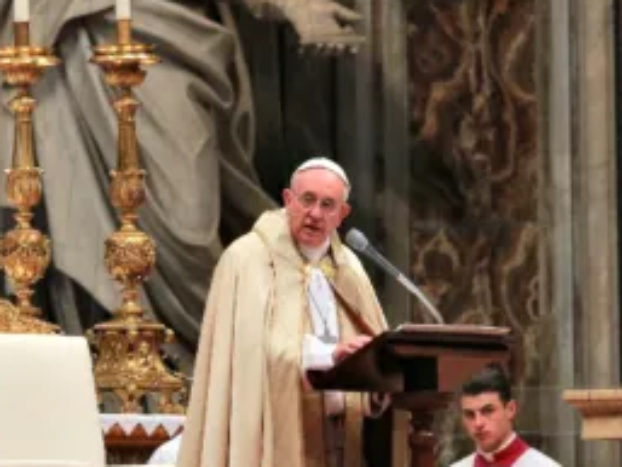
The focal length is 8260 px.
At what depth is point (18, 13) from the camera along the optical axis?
2022 cm

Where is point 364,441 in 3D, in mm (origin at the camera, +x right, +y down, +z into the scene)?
(105, 411, 16318)

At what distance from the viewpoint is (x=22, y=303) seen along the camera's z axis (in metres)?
20.4

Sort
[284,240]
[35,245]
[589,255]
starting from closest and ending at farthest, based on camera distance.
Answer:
[284,240], [35,245], [589,255]

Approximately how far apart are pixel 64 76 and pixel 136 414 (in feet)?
11.5

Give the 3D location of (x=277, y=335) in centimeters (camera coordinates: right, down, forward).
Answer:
(-7, 20, 1627)

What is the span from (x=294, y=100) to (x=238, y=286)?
9329mm

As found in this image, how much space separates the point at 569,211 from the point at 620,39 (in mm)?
549

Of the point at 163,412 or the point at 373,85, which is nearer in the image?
the point at 163,412

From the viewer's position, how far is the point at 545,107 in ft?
81.5

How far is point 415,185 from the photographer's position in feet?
83.6

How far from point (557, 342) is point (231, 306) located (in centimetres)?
829

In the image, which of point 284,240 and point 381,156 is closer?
point 284,240

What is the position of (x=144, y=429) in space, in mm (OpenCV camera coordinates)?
(-408, 479, 20154)

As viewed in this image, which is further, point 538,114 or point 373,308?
point 538,114

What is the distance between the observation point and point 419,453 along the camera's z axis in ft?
50.9

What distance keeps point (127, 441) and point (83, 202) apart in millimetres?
3629

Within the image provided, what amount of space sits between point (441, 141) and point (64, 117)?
6.36 feet

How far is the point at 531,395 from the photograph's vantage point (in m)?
24.7

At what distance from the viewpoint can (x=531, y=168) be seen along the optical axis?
25061 millimetres

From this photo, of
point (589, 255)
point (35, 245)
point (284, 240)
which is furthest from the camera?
point (589, 255)

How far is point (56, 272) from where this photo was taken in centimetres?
2376

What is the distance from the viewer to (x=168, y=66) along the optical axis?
24.0m
